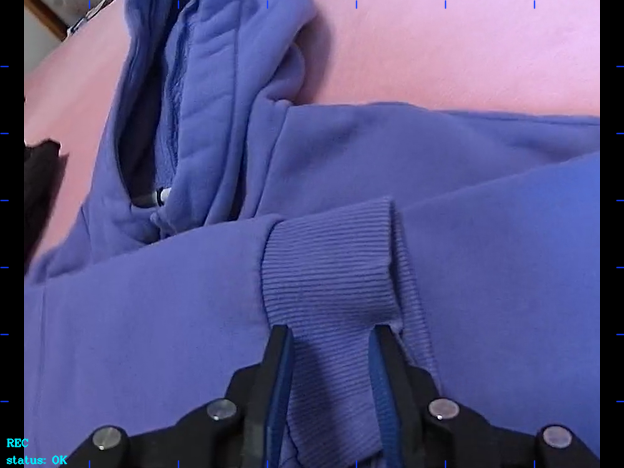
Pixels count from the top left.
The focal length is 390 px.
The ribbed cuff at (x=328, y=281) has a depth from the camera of 130mm.
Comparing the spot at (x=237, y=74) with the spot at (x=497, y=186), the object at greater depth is the spot at (x=237, y=74).
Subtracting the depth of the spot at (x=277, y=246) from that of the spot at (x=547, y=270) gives -39mm.
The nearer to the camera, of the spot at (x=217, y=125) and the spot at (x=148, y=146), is the spot at (x=217, y=125).
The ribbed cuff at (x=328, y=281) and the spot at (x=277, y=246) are 27mm apart.
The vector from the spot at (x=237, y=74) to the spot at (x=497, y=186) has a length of 135mm.
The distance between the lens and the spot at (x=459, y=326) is 116mm.
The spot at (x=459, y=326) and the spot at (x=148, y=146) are 236mm apart.
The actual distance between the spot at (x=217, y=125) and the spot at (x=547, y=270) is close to 155mm.
